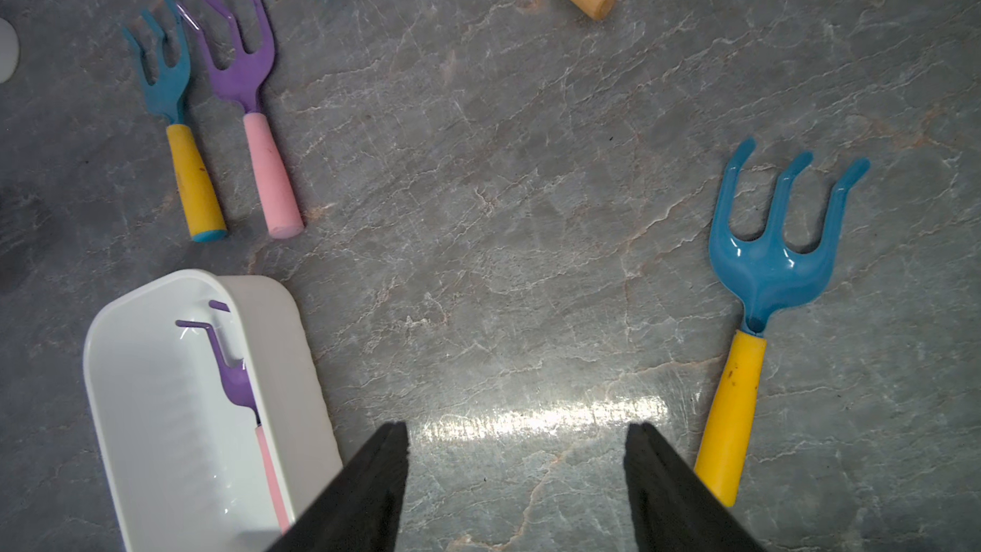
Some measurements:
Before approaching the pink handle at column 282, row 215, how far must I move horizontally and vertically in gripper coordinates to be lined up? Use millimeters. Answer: 192 left, 27 down
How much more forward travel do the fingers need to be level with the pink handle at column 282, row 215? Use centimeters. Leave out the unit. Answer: 21.1
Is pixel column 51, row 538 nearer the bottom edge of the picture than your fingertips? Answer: yes
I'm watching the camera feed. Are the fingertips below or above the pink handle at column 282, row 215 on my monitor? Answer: below
